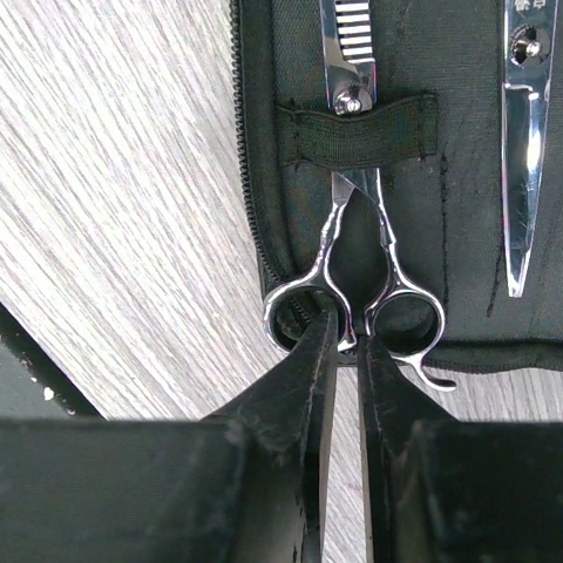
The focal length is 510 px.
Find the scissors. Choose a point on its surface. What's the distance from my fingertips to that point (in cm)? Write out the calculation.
Where the fingertips would meet: pixel (347, 340), depth ≈ 14.9 cm
Scissors: pixel (522, 70), depth ≈ 12.0 cm
Forward = object depth − fingertip depth = 12.0 − 14.9 = -2.9 cm
Right of the fingertips ≈ 4.2 cm
Down from the fingertips ≈ -6.7 cm
Total distance = √(forward² + right² + down²) = √((-2.9)² + 4.2² + (-6.7)²) = 8.4 cm
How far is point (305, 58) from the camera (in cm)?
11.9
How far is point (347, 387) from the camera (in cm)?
18.1
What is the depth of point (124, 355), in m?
0.168
